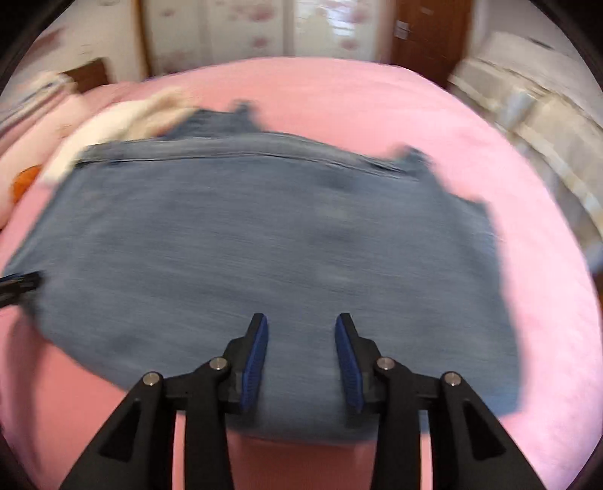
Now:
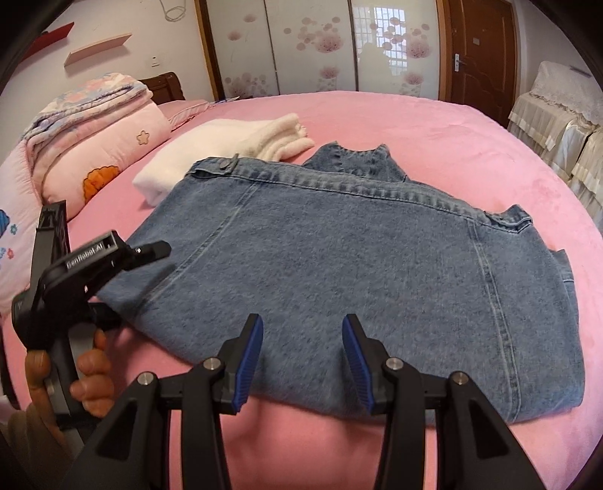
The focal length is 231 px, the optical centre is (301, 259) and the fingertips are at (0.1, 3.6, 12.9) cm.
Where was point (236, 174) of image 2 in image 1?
[104, 158]
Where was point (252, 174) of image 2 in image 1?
[113, 156]
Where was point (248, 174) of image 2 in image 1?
[110, 157]
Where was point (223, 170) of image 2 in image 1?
[94, 156]
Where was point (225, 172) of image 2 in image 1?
[95, 158]
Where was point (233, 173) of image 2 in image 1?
[101, 158]
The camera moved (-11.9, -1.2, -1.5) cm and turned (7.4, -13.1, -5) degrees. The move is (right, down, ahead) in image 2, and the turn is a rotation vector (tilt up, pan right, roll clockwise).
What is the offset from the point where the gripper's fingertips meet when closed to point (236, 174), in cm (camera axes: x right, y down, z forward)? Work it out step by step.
In image 1: (104, 158)
Lens distortion: too large to triangulate
Depth ≈ 29.0 cm
Right of the camera ≈ -8.9 cm
Down from the camera ≈ -11.5 cm
Offset = (right, down, depth) - fingertips = (-8.9, -11.5, 29.0) - (0.1, 3.6, 12.9) = (-9.0, -15.1, 16.1) cm
Between the fingers? no
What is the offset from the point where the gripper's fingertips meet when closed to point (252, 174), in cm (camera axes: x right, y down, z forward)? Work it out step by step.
In image 1: (113, 156)
Lens distortion: too large to triangulate
Depth ≈ 28.8 cm
Right of the camera ≈ -6.6 cm
Down from the camera ≈ -11.3 cm
Offset = (right, down, depth) - fingertips = (-6.6, -11.3, 28.8) - (0.1, 3.6, 12.9) = (-6.7, -14.9, 15.9) cm
Between the fingers? no
